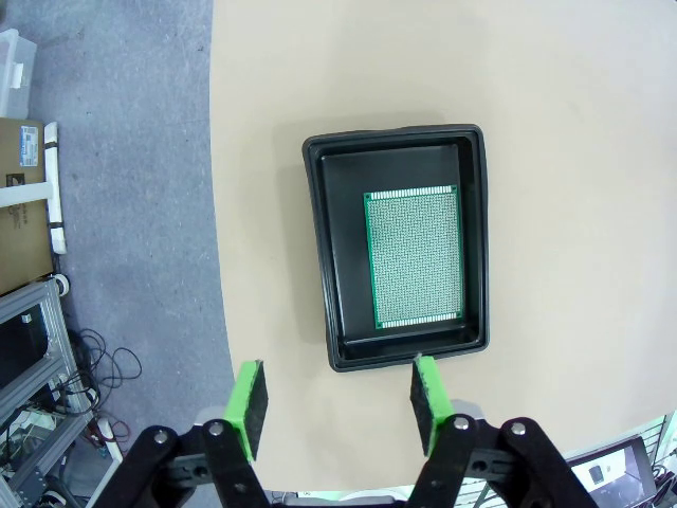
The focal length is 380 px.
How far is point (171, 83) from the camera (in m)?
1.059
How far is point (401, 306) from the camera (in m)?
0.330
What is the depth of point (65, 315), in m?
1.241
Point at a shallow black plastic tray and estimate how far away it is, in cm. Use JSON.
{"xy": [349, 164], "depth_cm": 29.8}
